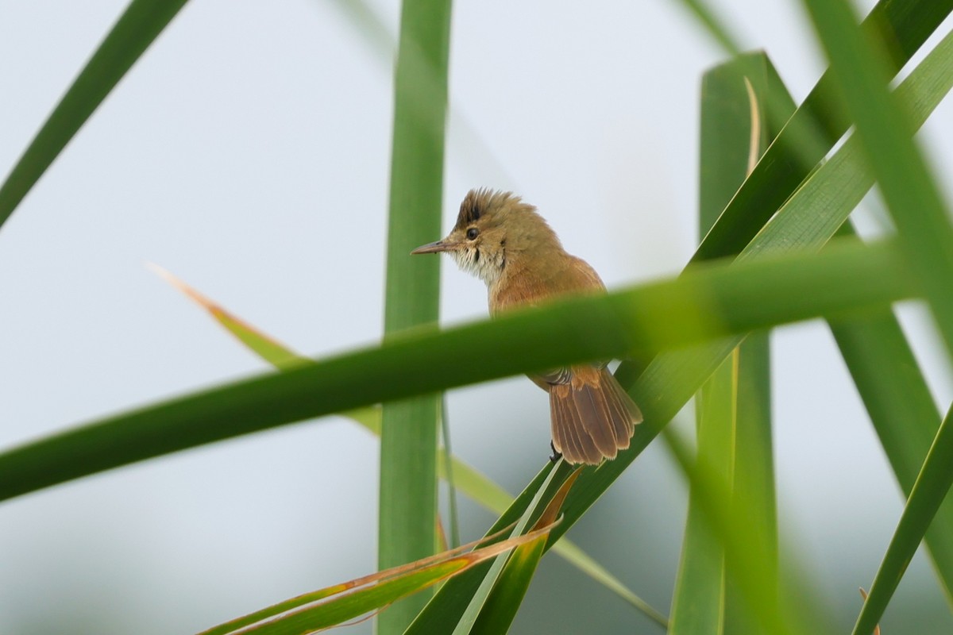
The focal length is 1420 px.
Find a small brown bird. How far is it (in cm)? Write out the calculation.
Position in the image: (537, 281)
Endpoints: (477, 190), (615, 456)
Size in pixels = sqrt((615 - 477)**2 + (456 - 190)**2) = 300 px
Real size ~ 14.0 cm
Distance = focal length * real size / size in pixels = 1420 * 14.0 / 300 = 66.3 cm
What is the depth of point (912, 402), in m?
0.424
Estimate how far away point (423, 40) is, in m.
0.434
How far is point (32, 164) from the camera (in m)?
0.370
